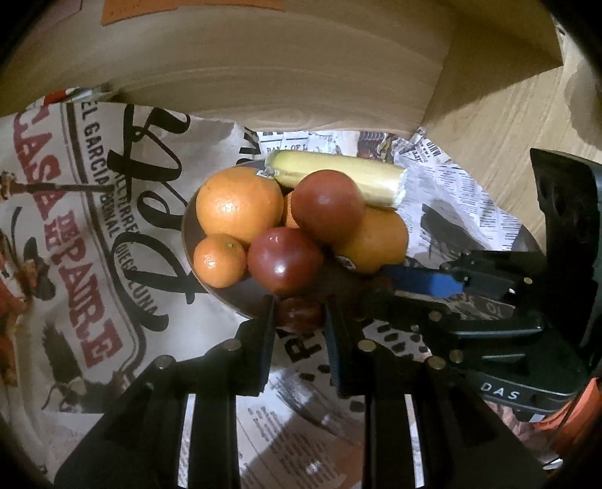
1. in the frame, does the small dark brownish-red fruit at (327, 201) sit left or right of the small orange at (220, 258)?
right
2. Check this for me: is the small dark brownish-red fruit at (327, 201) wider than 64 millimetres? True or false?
false
